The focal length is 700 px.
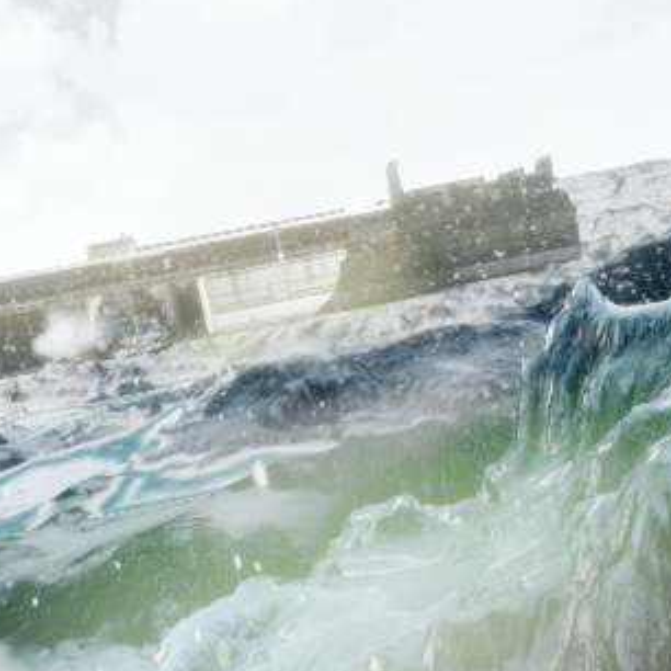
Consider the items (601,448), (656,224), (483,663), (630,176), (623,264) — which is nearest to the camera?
(483,663)

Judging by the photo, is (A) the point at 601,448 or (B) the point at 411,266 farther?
(B) the point at 411,266

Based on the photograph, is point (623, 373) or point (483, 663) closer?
point (483, 663)

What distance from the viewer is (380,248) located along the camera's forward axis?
3388 centimetres

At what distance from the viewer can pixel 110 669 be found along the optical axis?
7.75m

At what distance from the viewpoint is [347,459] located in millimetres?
11718

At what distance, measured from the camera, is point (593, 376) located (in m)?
6.61

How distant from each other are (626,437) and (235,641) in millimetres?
4233

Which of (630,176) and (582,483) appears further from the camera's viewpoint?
(630,176)

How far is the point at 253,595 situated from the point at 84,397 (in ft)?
73.0

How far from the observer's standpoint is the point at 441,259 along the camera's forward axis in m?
34.2

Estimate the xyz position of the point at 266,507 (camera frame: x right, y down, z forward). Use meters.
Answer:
(-1.10, 2.73, 10.92)

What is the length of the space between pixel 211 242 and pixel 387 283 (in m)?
9.32

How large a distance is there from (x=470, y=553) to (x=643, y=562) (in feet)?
12.9

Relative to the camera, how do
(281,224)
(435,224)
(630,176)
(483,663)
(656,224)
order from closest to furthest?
1. (483,663)
2. (435,224)
3. (281,224)
4. (656,224)
5. (630,176)

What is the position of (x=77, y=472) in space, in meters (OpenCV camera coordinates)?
(-6.78, 3.62, 18.06)

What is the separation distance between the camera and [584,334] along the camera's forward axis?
688cm

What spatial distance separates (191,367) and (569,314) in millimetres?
23386

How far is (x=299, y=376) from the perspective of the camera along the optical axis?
18338 millimetres

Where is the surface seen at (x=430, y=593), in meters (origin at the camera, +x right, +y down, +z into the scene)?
(0.85, 2.32, 6.21)

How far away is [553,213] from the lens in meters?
34.3

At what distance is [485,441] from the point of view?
10.9 meters

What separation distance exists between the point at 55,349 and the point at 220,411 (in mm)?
17722
